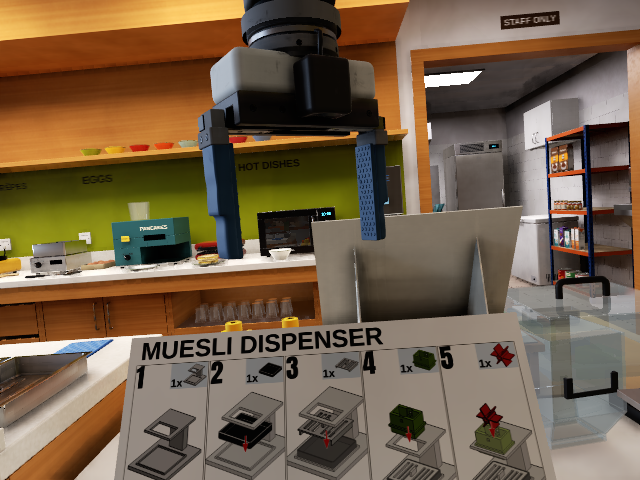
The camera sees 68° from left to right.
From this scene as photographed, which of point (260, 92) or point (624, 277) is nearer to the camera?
point (260, 92)

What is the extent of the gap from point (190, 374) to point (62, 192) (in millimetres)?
3426

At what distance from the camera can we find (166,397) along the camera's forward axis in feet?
1.609

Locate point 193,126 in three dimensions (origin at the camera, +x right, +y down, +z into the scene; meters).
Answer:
(-0.901, -0.808, 3.349)

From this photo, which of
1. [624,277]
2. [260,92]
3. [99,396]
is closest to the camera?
[260,92]

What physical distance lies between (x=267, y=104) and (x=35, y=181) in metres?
3.736

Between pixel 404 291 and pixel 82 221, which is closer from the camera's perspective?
pixel 404 291

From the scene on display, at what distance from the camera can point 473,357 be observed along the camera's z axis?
0.487 metres

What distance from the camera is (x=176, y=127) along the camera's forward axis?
335.3cm

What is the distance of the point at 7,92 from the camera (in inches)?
132.90

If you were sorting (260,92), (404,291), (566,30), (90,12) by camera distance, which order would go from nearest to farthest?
1. (260,92)
2. (404,291)
3. (90,12)
4. (566,30)

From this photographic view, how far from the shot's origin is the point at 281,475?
1.480 feet

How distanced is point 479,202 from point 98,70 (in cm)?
567.1

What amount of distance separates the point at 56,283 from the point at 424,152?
2508 millimetres

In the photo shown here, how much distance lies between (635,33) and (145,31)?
3211 millimetres

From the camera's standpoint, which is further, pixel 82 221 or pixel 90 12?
pixel 82 221

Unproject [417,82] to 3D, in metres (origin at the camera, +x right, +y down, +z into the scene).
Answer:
(0.679, -1.098, 3.278)

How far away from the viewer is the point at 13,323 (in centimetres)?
288.3

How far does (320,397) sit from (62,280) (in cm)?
274.9

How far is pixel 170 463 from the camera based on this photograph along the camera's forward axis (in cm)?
46.3

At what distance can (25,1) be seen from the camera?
106.72 inches

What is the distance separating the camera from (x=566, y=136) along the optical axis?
545.6 centimetres

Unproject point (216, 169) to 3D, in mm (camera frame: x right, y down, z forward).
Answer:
(-65, -44, 295)
